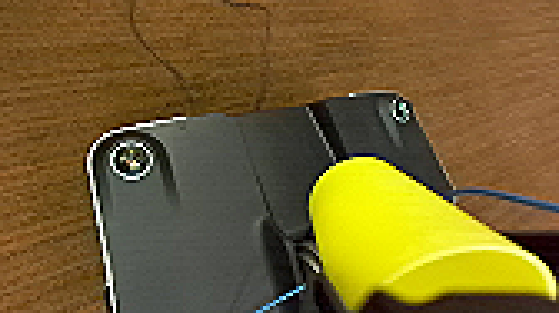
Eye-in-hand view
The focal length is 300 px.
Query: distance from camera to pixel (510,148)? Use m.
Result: about 1.221 m
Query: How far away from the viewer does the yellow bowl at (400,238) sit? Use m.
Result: about 0.121 m
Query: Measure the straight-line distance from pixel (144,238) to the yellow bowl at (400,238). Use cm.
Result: about 37.7 cm
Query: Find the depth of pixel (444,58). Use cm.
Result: about 120.4 cm
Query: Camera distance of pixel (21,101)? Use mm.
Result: about 650 mm
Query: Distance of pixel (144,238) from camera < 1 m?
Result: yes
